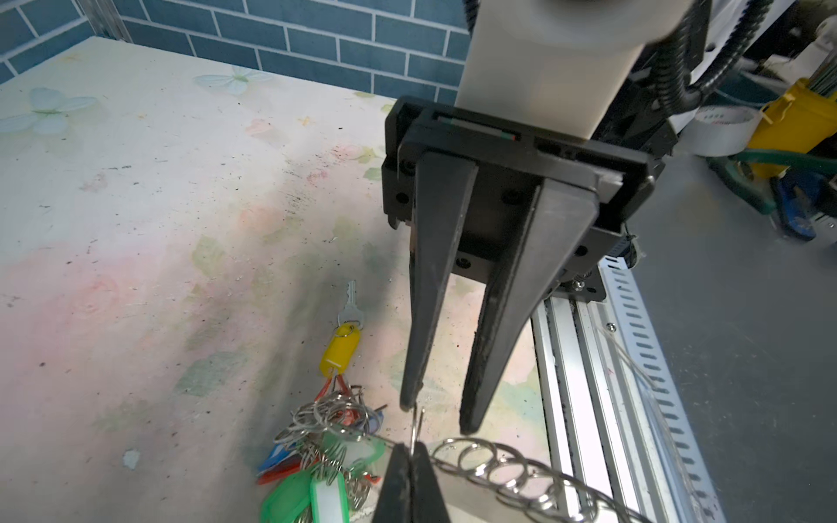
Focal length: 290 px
Suppose the robot is aiming for the keys at 340,345 but is positioned above the metal rail at 634,361 by mistake. To fix this, should it move right or left? Answer: left
Reading the image from its left edge, does the metal rail at 634,361 come later than the keys at 340,345? Answer: yes
